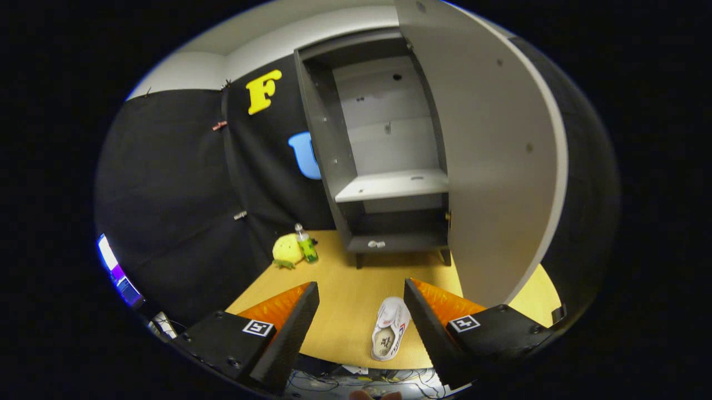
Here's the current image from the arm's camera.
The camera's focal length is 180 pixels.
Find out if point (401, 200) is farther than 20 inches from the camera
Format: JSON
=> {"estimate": true}
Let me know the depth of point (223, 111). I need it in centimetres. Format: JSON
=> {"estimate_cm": 74.8}
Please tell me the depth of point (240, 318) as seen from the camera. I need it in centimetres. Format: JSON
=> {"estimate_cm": 6.1}
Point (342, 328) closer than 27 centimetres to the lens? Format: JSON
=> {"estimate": false}
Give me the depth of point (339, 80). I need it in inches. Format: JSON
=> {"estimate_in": 23.3}
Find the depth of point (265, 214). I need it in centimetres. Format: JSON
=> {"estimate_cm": 100.5}
